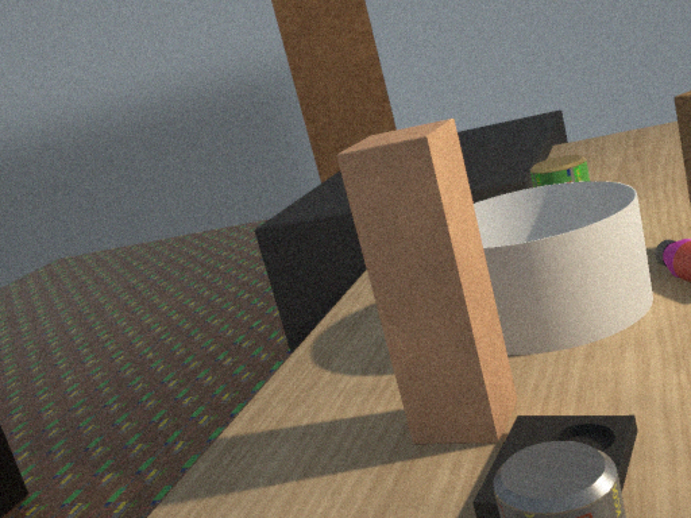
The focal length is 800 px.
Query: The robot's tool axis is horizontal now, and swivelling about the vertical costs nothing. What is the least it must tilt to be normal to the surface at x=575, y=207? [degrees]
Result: approx. 0°
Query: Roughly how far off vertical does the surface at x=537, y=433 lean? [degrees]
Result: approx. 90°
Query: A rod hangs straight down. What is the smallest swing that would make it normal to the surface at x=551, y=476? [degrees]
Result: approx. 0°
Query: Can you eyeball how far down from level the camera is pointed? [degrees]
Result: approx. 14°
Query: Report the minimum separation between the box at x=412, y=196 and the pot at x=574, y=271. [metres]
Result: approx. 0.092 m
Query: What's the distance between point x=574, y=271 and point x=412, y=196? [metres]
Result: approx. 0.235 m
